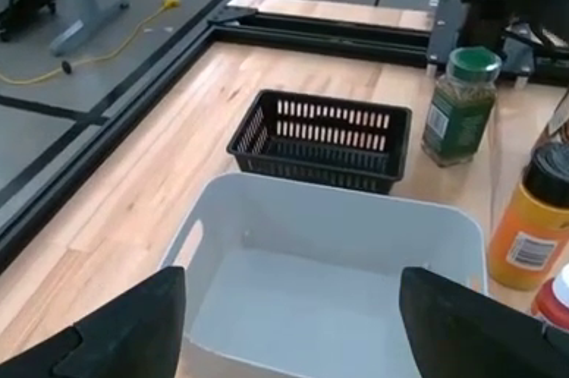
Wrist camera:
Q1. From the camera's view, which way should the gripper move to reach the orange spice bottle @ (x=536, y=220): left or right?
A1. right

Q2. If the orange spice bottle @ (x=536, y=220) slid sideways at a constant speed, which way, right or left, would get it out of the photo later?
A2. left

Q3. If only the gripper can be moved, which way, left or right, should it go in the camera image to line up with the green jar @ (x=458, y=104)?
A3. right

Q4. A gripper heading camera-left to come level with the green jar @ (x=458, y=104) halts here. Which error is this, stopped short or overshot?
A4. overshot

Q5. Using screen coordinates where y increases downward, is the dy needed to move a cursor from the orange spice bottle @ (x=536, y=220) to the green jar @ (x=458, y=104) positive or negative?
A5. negative

